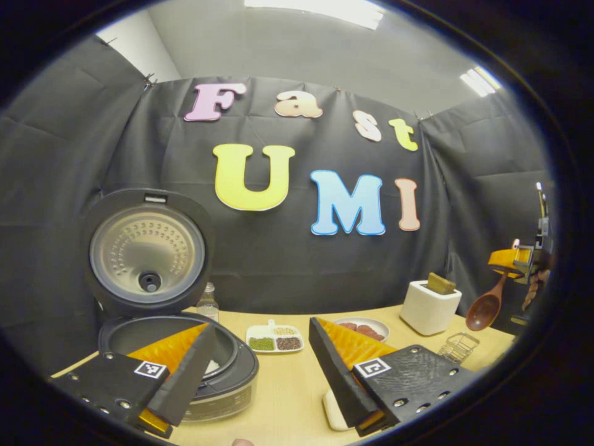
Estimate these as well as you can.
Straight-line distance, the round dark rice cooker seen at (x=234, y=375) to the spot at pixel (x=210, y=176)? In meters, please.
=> 0.812 meters
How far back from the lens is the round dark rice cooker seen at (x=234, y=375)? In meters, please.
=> 0.183 meters
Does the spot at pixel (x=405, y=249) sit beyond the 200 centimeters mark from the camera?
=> no
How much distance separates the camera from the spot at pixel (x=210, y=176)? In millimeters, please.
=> 774 millimeters
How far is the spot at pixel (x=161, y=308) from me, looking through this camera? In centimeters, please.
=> 30.2 centimeters
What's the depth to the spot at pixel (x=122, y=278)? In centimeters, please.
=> 24.2 centimeters
